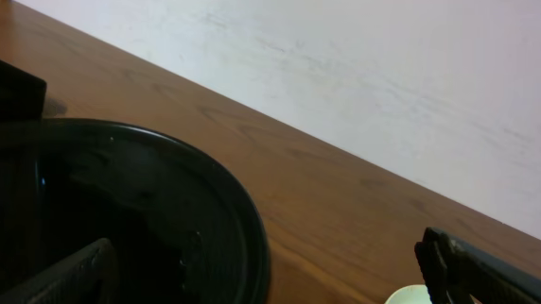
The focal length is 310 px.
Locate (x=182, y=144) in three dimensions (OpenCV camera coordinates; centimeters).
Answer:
(-12.0, -1.0, 41.3)

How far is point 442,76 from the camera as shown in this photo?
0.512 m

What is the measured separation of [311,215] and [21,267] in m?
0.307

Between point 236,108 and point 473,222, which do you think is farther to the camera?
point 236,108

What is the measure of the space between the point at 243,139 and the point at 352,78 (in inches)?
8.98

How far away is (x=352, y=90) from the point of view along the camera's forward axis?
1.876 feet

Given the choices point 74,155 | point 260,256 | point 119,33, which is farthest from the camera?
point 119,33

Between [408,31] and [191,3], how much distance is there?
42.4 centimetres

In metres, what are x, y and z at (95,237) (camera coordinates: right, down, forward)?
(-0.161, 0.079, 0.277)

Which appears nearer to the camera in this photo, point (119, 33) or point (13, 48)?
point (13, 48)

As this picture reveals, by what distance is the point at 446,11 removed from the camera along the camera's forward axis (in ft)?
1.572

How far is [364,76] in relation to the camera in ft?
1.820

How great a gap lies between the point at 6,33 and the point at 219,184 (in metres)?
0.612

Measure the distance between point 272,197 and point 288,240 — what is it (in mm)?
74

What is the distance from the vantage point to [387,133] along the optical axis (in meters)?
0.576

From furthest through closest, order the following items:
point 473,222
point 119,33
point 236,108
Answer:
point 119,33 > point 236,108 > point 473,222

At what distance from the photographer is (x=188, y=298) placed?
0.846 feet

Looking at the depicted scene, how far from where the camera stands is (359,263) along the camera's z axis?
0.361 m

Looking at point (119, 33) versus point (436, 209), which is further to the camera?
point (119, 33)

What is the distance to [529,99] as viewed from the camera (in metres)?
0.483

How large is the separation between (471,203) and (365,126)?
9.16 inches

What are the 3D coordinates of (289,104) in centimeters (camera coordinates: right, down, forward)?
(3.9, -9.7, 62.6)

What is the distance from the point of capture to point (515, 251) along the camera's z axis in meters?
0.494
